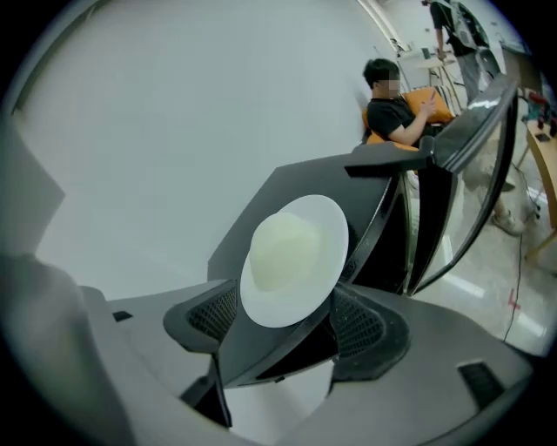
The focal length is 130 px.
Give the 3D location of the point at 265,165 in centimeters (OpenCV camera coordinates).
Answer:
(-5.3, -21.1, 49.4)

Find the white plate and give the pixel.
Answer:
(325, 267)

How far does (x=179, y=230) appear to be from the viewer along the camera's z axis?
16.04 inches

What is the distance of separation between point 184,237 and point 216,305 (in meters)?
0.470

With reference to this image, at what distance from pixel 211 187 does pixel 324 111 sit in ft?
2.130

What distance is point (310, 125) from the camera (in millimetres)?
525

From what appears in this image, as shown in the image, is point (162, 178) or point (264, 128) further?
point (264, 128)

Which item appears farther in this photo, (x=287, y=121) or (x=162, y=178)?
(x=287, y=121)

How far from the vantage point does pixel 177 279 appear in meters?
0.429

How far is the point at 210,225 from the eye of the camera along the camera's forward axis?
45.5cm

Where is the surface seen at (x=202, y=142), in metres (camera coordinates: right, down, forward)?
(-0.266, -0.270, 0.384)

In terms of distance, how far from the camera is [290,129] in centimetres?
49.8

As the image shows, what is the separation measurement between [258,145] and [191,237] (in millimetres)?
429

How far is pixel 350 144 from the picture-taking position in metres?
0.639

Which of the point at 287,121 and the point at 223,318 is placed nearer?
the point at 223,318

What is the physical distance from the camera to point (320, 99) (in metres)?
0.512

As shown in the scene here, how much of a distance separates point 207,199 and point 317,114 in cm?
62.8

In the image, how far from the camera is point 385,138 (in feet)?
1.982
